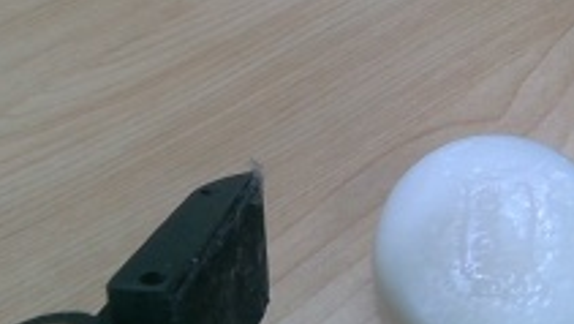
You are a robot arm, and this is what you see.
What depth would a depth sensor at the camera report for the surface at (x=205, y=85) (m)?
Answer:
0.222 meters.
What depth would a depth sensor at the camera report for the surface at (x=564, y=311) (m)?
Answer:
0.126 meters.
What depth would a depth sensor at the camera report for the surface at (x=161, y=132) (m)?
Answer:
0.216 meters.
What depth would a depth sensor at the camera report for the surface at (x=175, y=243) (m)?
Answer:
0.080 meters.
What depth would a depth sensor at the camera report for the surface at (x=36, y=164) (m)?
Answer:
0.219 meters.
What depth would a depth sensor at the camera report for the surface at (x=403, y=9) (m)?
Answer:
0.222 meters.
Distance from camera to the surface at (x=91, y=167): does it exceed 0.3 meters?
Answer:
No.
